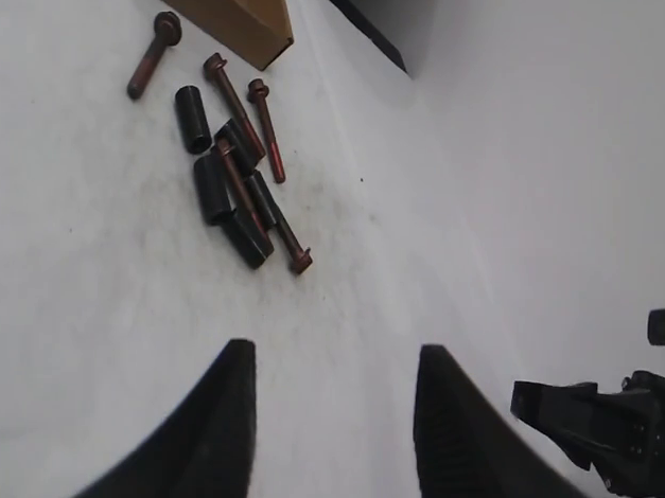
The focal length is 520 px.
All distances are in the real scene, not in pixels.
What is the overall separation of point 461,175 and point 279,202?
0.42 m

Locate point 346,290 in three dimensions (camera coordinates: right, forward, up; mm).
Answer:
(10, 366, -29)

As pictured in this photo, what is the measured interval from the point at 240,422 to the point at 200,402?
0.01 m

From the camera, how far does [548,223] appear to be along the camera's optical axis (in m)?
0.62

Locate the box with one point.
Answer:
[242, 20]

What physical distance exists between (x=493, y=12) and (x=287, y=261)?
563mm

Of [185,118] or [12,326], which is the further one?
[185,118]

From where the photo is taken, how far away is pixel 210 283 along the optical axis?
0.881 ft

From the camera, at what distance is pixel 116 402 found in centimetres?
20.0

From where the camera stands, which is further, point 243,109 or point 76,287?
point 243,109

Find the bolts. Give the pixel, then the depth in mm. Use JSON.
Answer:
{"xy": [266, 131], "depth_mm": 368}

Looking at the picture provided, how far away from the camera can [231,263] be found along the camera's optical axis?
0.29 meters

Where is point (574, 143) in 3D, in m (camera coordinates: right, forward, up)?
(0.283, 0.614, 0.124)

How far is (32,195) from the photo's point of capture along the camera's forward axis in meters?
0.21

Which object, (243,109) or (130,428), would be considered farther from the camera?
(243,109)

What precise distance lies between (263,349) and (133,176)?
0.11 metres

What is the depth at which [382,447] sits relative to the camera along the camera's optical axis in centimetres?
32.1

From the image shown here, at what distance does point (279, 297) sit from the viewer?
30.8cm

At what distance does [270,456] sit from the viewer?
0.25 meters
